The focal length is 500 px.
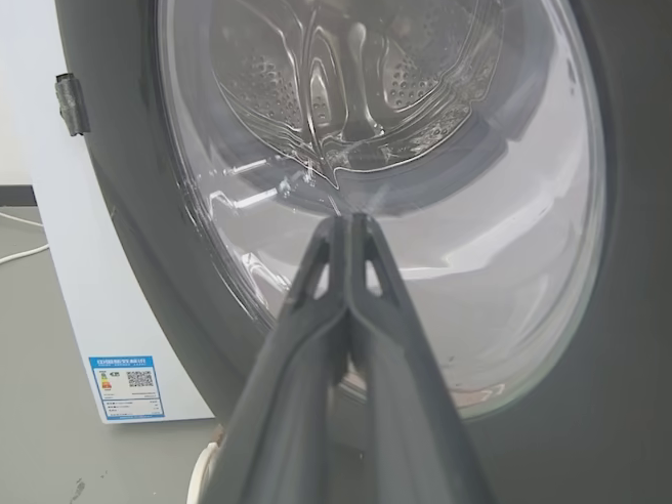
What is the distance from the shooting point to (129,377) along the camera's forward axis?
0.612 meters

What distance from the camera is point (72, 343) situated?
80.8 centimetres

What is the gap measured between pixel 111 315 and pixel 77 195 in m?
0.146

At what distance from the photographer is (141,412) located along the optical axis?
0.648 metres

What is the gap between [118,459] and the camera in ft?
2.151

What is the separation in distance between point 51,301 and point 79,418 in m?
0.269

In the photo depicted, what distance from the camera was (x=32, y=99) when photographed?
1.359ft

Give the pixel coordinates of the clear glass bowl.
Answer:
[375, 96]

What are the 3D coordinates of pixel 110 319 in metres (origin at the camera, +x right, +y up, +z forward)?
(-0.239, -0.070, 0.558)

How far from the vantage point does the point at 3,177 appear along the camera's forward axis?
1080 mm

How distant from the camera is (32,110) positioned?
0.420m

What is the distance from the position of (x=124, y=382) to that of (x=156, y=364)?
5.0 centimetres

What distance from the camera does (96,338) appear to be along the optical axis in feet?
1.881

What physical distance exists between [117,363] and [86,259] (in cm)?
14.5

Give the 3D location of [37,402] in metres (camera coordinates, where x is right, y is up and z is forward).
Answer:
(-0.402, -0.201, 0.723)
